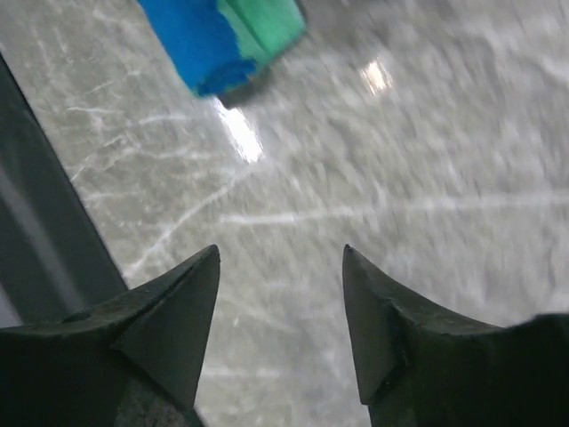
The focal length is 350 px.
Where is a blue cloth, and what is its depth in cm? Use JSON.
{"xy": [196, 35], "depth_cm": 20.3}
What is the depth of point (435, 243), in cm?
24.0
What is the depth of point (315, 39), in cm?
23.5
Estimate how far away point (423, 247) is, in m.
0.242
